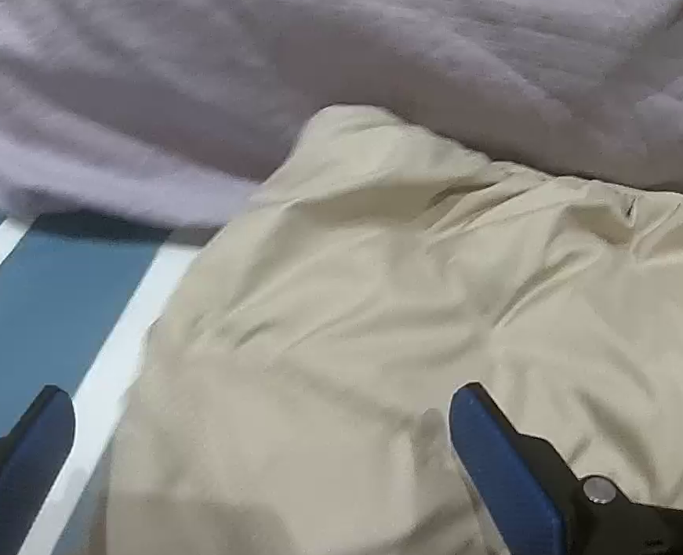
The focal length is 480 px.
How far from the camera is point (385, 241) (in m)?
0.170

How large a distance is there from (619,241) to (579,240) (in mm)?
24

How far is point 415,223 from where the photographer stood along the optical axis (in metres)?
0.182

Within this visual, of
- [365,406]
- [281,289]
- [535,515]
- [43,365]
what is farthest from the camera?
[43,365]

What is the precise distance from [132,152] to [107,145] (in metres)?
0.014

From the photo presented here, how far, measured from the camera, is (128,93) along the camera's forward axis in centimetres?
18.7

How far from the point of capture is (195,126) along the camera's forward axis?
7.79 inches

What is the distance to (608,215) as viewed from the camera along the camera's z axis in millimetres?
176

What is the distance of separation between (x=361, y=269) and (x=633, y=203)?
5.12 inches

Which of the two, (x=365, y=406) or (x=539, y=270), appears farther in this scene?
(x=539, y=270)

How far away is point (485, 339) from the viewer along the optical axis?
0.159 m

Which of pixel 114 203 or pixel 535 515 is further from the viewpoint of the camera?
pixel 114 203

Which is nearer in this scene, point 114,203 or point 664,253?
point 664,253

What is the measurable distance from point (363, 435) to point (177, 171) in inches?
5.93

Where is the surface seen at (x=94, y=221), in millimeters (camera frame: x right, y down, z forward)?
(-135, -31, 239)

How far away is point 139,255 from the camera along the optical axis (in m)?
0.225

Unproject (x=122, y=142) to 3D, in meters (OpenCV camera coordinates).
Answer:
(-0.103, -0.065, 0.206)

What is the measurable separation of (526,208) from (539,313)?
0.043 metres

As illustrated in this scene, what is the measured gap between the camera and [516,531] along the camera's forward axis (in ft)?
0.267

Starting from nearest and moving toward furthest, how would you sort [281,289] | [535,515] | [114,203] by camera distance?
[535,515] → [281,289] → [114,203]

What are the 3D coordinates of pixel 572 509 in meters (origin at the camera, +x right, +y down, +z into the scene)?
(0.042, 0.040, 0.071)

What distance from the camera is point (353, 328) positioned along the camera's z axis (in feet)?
0.490

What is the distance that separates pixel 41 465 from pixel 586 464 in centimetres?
14.8
